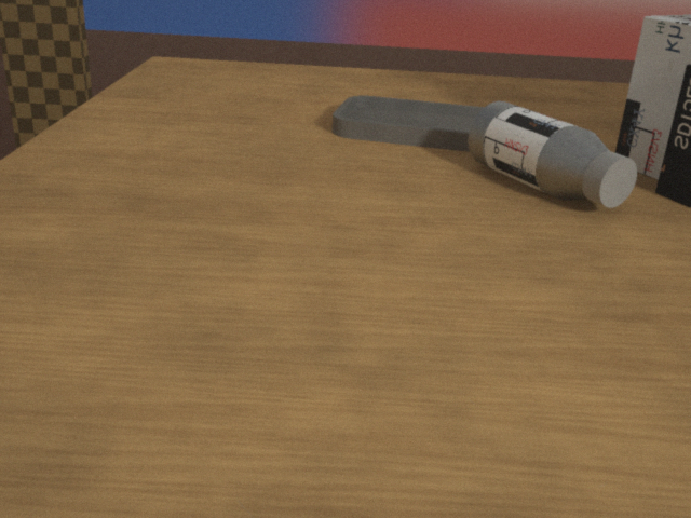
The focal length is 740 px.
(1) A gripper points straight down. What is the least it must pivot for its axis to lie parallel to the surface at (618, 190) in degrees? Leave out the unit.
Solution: 0
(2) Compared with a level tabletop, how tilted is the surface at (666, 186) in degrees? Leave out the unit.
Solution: 90
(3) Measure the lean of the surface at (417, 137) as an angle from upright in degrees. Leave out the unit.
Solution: 0
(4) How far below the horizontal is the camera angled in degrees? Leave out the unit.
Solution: 26
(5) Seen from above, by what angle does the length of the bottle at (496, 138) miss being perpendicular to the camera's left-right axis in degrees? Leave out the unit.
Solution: 32
